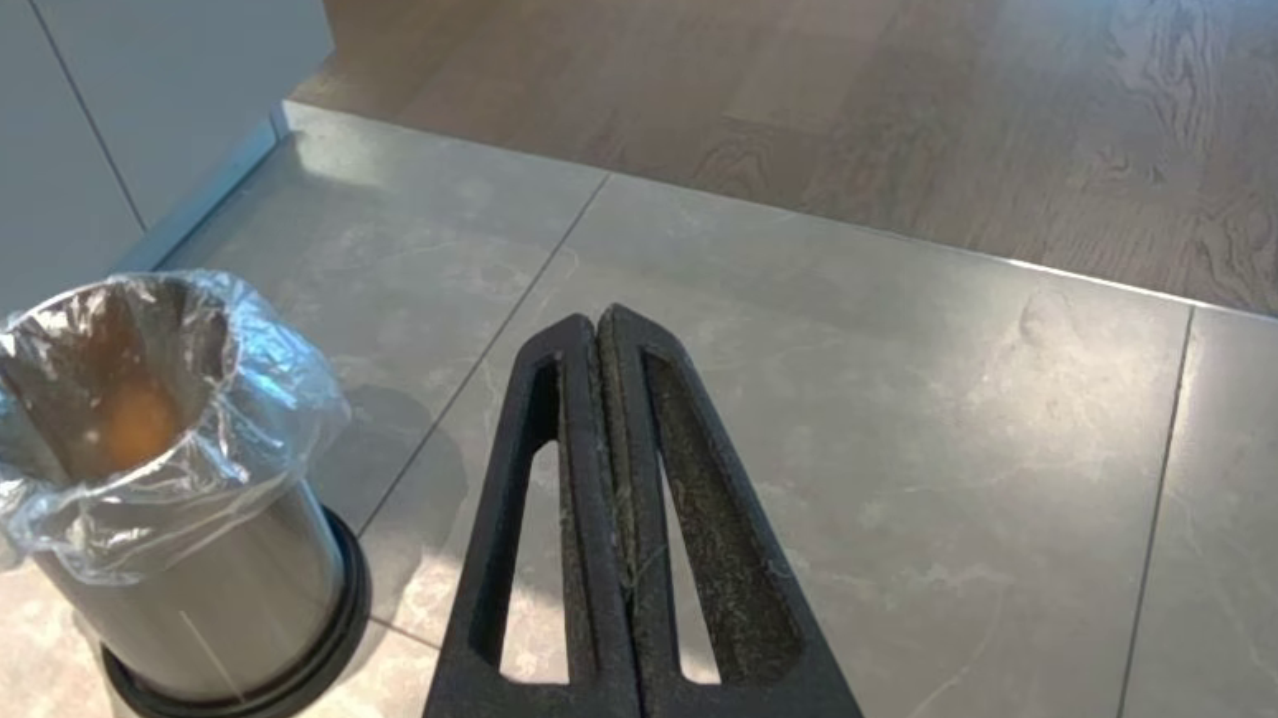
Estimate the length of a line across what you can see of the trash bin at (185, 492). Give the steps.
Real size ≈ 36.0 cm
Opposite edges: (4, 324), (354, 650)
Size in pixels = √((354 − 4)² + (650 − 324)²) = 478 px
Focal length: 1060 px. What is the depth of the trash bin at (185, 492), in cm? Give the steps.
Distance from the camera = focal length × real size ÷ size in pixels = 1060 × 36.0 ÷ 478 = 79.8 cm
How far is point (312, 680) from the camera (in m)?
0.828
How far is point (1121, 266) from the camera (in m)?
0.999
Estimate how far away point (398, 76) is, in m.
1.359
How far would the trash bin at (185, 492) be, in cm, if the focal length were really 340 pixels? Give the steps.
Distance from the camera = focal length × real size ÷ size in pixels = 340 × 36.0 ÷ 478 = 25.6 cm
